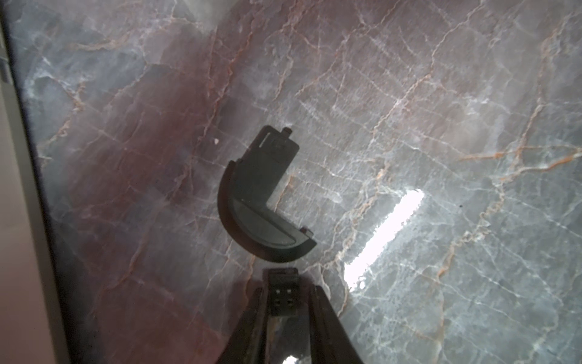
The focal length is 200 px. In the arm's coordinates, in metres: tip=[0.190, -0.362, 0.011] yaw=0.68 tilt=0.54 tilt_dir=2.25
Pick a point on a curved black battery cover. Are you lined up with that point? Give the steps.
Curved black battery cover: at (263, 233)
Where the gripper would land: (289, 296)
Error right in the picture ≈ -0.012 m
Error up in the picture ≈ 0.029 m
Picture right, in the arm's axes = (cos(yaw), sin(yaw)) = (cos(0.68), sin(0.68)) = (0.778, 0.629)
Picture up, in the arm's axes = (-sin(yaw), cos(yaw)) = (-0.629, 0.778)
Move = error right × picture right + error up × picture up = -0.012 × (0.778, 0.629) + 0.029 × (-0.629, 0.778) = (-0.028, 0.015) m
Goal = tip + move = (0.190, -0.362) + (-0.028, 0.015) = (0.162, -0.347) m
Distance to move = √((-0.028)² + 0.015²) = 0.032 m
Lined up (within 0.02 m)? 0.032 ≥ 0.02, so no
